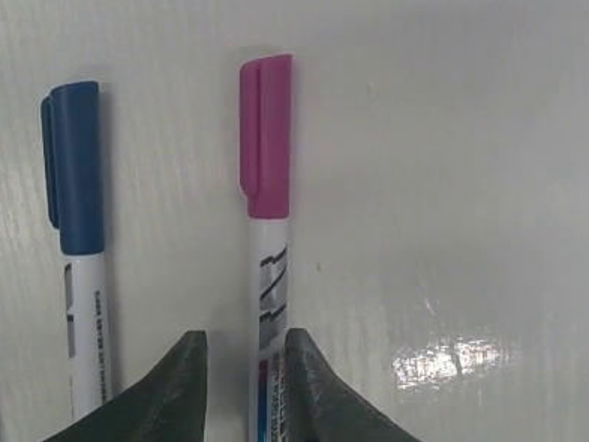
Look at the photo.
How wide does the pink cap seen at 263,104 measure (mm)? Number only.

12

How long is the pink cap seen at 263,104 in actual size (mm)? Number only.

40

